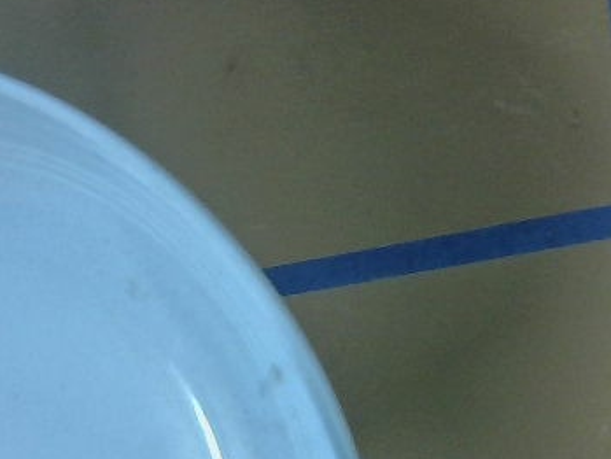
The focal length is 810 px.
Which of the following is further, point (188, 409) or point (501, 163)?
point (501, 163)

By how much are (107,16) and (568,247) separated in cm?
15.3

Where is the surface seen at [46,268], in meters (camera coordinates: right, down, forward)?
(-0.060, 0.009, 0.188)

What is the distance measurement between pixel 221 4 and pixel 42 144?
85 millimetres

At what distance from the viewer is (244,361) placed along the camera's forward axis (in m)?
0.182

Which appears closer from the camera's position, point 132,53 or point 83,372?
point 83,372

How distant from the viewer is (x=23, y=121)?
178mm

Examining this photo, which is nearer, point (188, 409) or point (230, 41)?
point (188, 409)

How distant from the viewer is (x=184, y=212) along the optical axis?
0.180 metres

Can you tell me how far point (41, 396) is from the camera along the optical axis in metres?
0.196

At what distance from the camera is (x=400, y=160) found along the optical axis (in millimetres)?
242

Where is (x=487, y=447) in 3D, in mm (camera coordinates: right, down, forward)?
(58, 69, 251)

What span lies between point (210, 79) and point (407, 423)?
0.122 meters

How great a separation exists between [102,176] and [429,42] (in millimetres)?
107

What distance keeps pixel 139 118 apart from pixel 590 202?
0.450ft

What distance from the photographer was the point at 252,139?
0.247m

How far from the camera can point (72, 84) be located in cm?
25.0

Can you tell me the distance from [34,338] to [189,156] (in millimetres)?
80

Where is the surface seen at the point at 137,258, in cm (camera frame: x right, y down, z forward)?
(-3.8, 0.7, 18.4)

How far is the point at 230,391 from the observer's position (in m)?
0.184

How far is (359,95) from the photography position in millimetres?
241
